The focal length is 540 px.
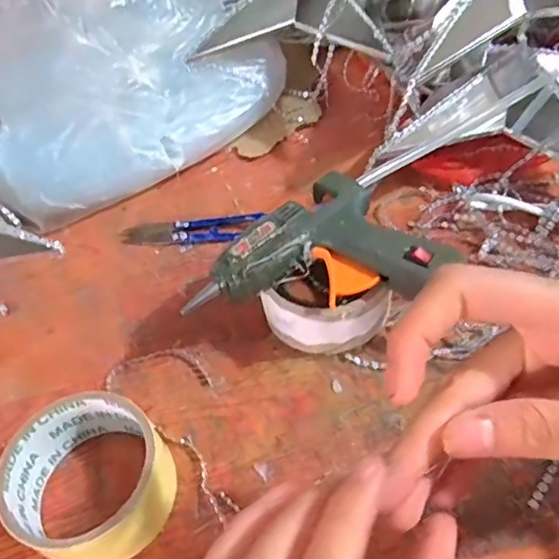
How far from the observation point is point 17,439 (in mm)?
285

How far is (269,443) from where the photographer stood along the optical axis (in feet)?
1.020

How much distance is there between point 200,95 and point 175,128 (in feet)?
0.116

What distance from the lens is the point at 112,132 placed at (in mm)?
446

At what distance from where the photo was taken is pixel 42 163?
17.34 inches

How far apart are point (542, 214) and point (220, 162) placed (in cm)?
26.8

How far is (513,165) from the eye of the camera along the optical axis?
0.425 meters

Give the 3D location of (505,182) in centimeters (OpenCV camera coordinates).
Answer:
(17.0, -7.2, 42.5)

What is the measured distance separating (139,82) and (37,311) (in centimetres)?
20.5

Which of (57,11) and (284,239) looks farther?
(57,11)

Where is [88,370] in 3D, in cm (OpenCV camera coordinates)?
(-13.1, 6.3, 36.1)

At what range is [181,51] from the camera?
0.466 m

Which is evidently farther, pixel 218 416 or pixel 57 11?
pixel 57 11

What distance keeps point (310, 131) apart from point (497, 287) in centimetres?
37.9

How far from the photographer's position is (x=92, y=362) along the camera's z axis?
36.6cm

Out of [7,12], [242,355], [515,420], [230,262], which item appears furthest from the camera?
[7,12]

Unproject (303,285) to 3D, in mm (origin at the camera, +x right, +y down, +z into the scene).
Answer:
(17, 5, 389)

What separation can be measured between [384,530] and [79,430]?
0.215 meters

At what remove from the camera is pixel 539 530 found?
0.854 ft

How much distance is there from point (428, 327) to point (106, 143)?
0.363m

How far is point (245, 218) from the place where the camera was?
43.5cm

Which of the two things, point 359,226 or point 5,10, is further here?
point 5,10

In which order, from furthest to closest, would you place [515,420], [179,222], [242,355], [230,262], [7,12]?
[7,12], [179,222], [242,355], [230,262], [515,420]
